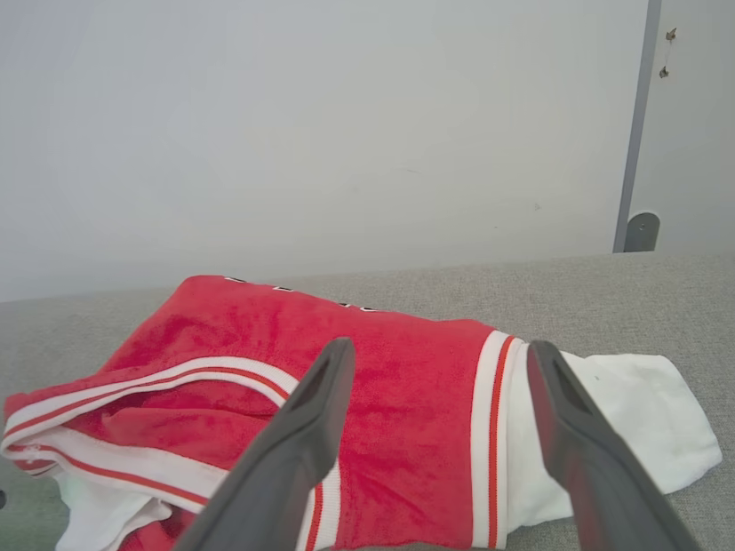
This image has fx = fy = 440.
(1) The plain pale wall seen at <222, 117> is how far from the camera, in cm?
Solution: 53 centimeters
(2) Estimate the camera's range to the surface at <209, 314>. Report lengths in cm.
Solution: 27 centimeters
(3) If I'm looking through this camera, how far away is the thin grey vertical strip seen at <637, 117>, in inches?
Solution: 18 inches
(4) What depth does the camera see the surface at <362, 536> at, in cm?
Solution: 20 centimeters
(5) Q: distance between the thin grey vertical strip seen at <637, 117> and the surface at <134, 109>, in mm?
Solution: 573 millimeters
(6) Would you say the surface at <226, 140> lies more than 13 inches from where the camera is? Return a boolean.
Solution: true
